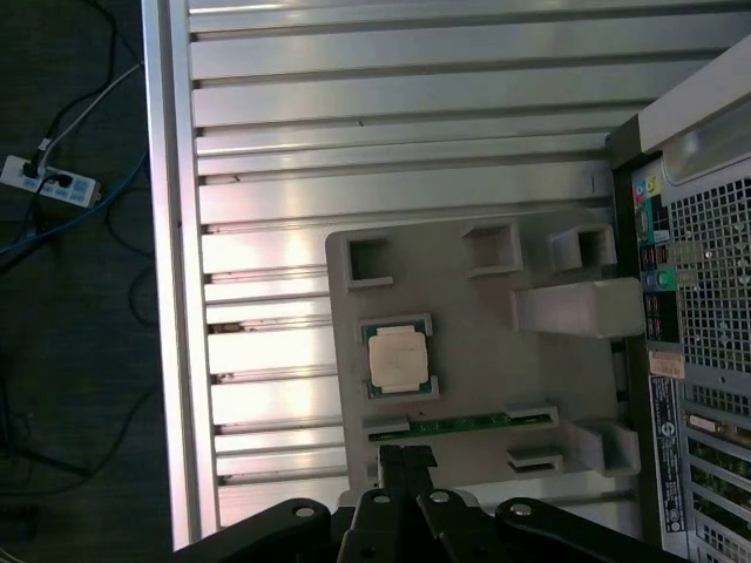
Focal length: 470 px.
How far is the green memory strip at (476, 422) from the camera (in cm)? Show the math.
Real size ~ 12.7 cm
Edges: (376, 433), (546, 415)
Size in the image = sqrt((546 - 376)**2 + (433 - 415)**2) = 171 px
Distance = focal length * real size / size in the image = 470 * 12.7 / 171 = 34.9 cm
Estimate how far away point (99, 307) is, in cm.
115.9
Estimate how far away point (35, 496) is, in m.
1.145
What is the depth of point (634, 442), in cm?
32.4
